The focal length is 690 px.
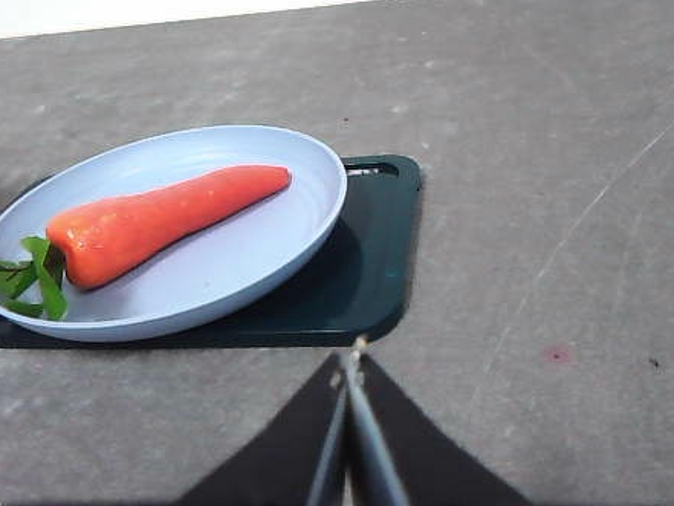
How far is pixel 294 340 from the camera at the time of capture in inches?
12.36

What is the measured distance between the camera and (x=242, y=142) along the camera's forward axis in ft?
1.44

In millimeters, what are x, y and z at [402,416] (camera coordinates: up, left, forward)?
(-24, -10, 102)

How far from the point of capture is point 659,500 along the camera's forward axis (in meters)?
0.23

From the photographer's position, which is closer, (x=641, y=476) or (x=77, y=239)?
(x=641, y=476)

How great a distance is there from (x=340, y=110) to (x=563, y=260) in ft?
0.79

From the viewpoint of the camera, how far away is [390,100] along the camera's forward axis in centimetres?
51.6

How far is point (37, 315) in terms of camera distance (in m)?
0.33

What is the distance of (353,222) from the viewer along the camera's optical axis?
380 mm

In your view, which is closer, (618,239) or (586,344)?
(586,344)

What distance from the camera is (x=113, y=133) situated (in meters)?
0.55

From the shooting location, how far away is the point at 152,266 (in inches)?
14.54

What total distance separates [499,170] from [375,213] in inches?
3.26

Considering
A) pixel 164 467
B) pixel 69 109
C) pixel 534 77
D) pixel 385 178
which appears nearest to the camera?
pixel 164 467

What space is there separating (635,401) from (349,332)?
0.388ft

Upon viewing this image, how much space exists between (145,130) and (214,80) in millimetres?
96

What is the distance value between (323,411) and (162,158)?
1.206 feet

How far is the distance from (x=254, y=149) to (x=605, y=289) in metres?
0.23

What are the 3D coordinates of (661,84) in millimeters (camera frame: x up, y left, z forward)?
(113, -218, 461)

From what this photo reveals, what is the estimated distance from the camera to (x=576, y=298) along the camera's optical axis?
0.31 metres

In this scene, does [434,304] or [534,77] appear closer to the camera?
[434,304]

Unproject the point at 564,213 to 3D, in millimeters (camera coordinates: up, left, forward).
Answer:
(21, -120, 361)

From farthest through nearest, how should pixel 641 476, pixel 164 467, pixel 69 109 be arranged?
pixel 69 109 > pixel 164 467 > pixel 641 476
